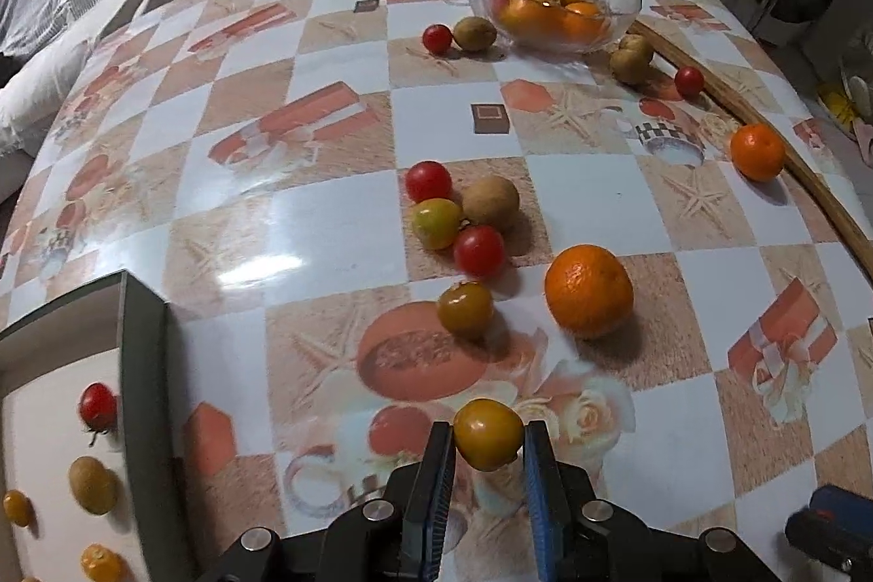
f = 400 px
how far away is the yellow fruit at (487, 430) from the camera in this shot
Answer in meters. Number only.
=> 0.114
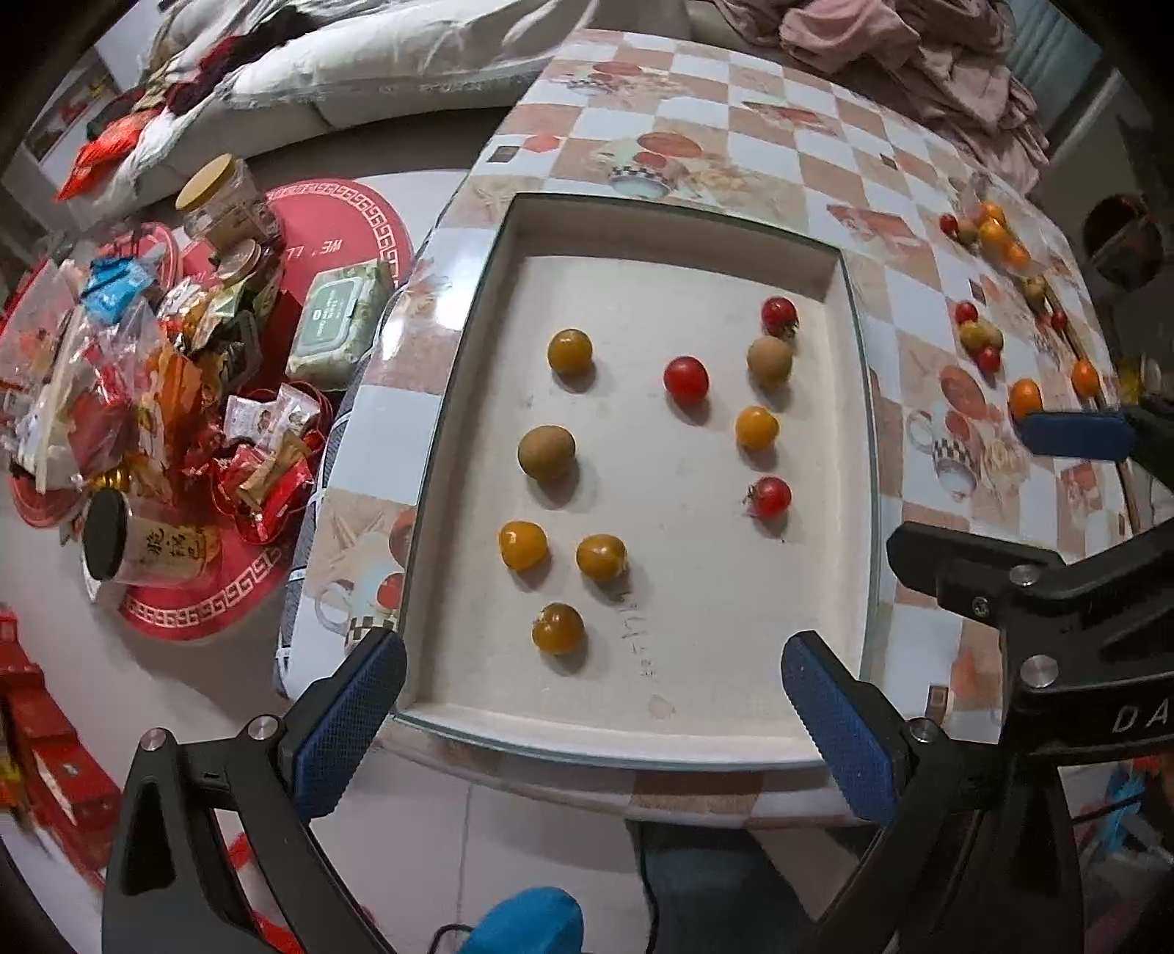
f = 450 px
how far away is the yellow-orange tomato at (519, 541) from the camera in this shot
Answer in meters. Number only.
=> 0.196
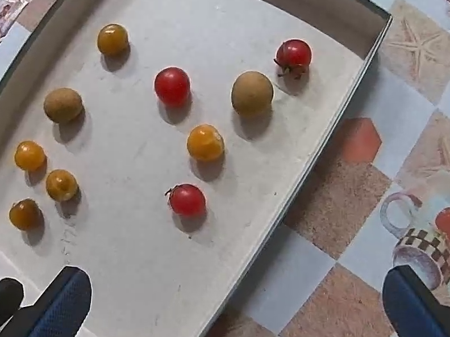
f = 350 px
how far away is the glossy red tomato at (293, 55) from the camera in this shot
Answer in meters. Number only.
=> 0.204
